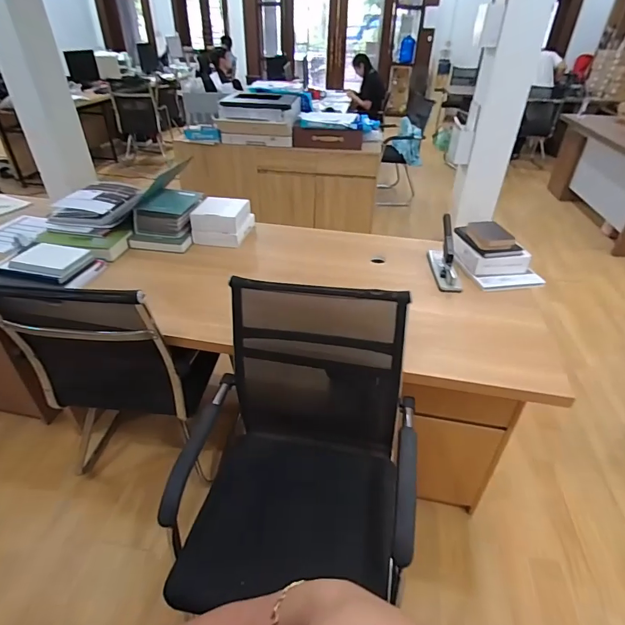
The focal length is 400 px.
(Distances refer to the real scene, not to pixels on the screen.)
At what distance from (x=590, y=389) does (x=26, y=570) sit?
7.609ft

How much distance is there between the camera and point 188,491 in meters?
1.393

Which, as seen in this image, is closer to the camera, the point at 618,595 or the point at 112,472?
the point at 618,595

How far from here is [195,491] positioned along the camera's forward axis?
1.413m

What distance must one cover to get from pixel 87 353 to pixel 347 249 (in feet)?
3.255

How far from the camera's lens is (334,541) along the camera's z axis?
1.134m

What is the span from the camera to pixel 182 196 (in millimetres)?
1571

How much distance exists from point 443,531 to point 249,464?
747mm

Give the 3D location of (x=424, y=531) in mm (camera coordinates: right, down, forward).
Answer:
(384, 748, 1374)

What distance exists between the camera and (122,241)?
4.716ft

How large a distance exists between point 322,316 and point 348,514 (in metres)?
0.581

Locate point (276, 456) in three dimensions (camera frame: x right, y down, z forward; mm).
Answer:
(-105, 422, 1178)

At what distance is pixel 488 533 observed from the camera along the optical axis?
1373 millimetres

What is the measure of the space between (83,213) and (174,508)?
1.131 metres

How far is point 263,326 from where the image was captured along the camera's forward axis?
3.460ft

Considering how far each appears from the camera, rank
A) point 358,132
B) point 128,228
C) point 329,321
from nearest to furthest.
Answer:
point 329,321 < point 128,228 < point 358,132

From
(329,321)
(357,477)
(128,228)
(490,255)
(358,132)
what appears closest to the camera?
(329,321)

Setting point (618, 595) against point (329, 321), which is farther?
point (618, 595)

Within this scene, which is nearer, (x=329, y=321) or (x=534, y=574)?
(x=329, y=321)

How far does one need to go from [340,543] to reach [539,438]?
3.331 feet

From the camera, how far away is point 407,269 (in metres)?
1.415

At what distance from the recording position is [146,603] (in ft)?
3.954

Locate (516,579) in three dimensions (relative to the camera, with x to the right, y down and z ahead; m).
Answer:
(0.643, 0.841, 1.263)
